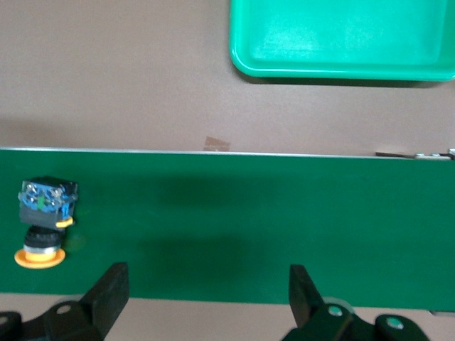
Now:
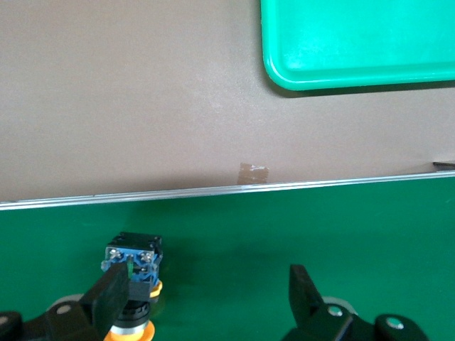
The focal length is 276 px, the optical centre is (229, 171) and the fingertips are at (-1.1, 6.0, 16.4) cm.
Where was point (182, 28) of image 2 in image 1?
[166, 16]
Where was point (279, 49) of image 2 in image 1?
[246, 40]
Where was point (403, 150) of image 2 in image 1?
[350, 139]
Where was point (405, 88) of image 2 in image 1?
[356, 84]
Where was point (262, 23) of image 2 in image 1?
[231, 16]
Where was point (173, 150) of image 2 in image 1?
[150, 119]
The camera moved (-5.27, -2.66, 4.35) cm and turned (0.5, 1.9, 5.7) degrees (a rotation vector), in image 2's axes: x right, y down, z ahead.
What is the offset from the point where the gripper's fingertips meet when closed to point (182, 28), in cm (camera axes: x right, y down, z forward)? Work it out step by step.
Same point in image 1: (166, 16)
Lens distortion: small
Corrected for the turn = (166, 16) rotated by (-0.5, -1.9, -5.7) degrees = (142, 25)
Disparity in x = 142 - 182 = -40 px
Pixels from centre = 142 - 229 = -87 px
Depth = (focal length × move right - pixels from centre × move ahead) / disparity = (276 × (-5.27) - (-87) × 4.35) / (-40) = (-1454.52 - (-378.45)) / (-40) = -1076.07 / (-40) = 26.9 cm
Right of the camera = (x - centre x) × depth / focal length = (182 - 229) × 26.9 / 276 = -4.6 cm
Down from the camera = (y - centre y) × depth / focal length = (28 - 171) × 26.9 / 276 = -13.9 cm
From the fingertips = (right, down, depth) - fingertips = (-4.6, -13.9, 26.9) - (-1.1, 6.0, 16.4) = (-3.5, -19.9, 10.5) cm
Between the fingers? no
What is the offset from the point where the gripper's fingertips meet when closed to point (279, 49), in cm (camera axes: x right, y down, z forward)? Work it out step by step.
Same point in image 1: (246, 40)
Lens distortion: small
Corrected for the turn = (246, 40) rotated by (-0.5, -1.9, -5.7) degrees = (224, 42)
Disparity in x = 224 - 279 = -55 px
Pixels from centre = 224 - 229 = -5 px
Depth = (focal length × move right - pixels from centre × move ahead) / disparity = (276 × (-5.27) - (-5) × 4.35) / (-55) = (-1454.52 - (-21.75)) / (-55) = -1432.77 / (-55) = 26.1 cm
Right of the camera = (x - centre x) × depth / focal length = (279 - 229) × 26.1 / 276 = 4.7 cm
Down from the camera = (y - centre y) × depth / focal length = (49 - 171) × 26.1 / 276 = -11.5 cm
From the fingertips = (right, down, depth) - fingertips = (4.7, -11.5, 26.1) - (-1.1, 6.0, 16.4) = (5.8, -17.5, 9.7) cm
Between the fingers? no
